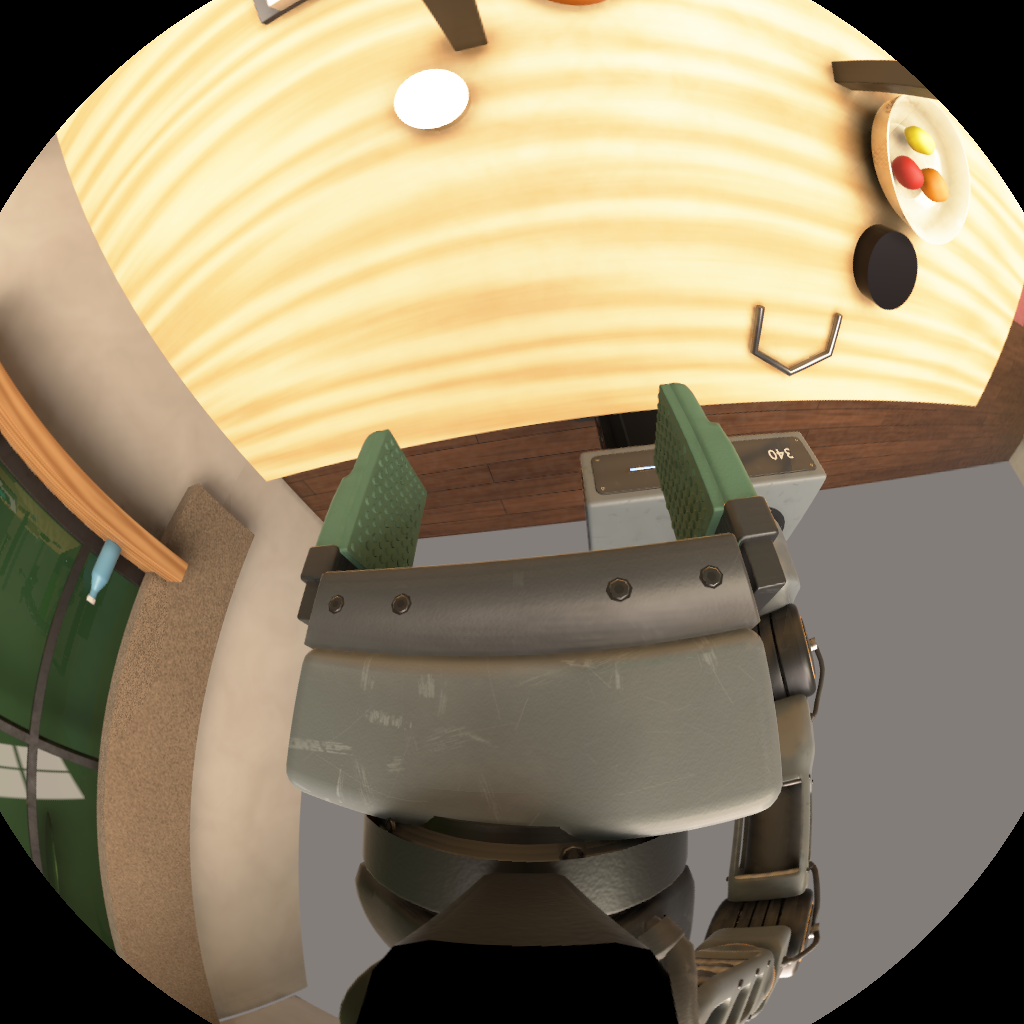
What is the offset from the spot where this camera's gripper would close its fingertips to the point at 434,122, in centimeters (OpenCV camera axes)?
(-6.3, -26.3, 1.7)

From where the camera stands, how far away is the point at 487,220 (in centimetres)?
23.2

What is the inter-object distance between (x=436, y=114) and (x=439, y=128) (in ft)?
0.048

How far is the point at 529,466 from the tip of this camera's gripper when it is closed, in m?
1.488

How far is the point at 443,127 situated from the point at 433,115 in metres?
0.015

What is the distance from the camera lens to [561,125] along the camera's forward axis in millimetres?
158

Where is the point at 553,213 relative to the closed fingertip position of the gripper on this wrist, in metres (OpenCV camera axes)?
(0.029, -0.224, 0.096)

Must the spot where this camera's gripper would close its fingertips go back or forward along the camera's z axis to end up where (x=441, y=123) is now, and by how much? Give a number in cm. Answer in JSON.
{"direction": "forward", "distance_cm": 1.8}

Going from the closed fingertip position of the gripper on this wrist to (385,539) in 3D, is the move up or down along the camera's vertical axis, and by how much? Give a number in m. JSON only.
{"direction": "down", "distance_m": 0.034}

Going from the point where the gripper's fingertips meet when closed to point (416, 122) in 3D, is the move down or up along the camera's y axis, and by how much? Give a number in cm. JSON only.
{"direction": "up", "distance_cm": 26.5}

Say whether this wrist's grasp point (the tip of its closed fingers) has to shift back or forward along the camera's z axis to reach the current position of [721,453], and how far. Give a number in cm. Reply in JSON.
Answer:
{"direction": "back", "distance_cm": 4.7}

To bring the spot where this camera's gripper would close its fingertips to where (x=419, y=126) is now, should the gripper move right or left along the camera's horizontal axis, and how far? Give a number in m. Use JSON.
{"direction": "left", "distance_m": 0.075}

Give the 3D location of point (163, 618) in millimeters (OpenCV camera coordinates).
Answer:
(-1215, 371, 782)

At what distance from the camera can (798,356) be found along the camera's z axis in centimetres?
30.1

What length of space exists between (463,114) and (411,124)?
0.040 metres

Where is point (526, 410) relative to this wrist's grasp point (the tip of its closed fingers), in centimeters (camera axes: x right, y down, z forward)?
(1.1, -9.2, 27.4)

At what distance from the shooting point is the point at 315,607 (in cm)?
7.4

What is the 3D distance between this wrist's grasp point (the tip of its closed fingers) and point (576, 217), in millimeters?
248

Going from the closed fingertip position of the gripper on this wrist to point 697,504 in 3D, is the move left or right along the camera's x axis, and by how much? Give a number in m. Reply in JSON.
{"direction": "right", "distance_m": 0.042}

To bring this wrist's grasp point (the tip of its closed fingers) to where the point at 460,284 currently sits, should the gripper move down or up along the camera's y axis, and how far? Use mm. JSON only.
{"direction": "up", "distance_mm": 184}
